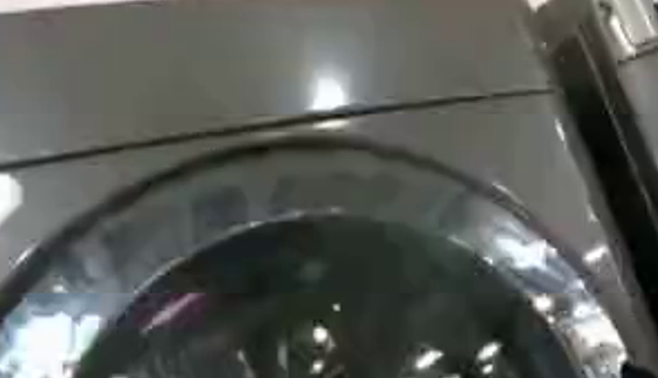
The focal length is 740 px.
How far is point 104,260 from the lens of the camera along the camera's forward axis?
1.987 ft

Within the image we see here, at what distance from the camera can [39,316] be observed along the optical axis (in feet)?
1.917

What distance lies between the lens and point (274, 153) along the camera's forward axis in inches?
26.10

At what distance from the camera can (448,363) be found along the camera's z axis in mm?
662

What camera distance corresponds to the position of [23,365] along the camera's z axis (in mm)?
570

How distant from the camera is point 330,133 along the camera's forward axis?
2.235 ft
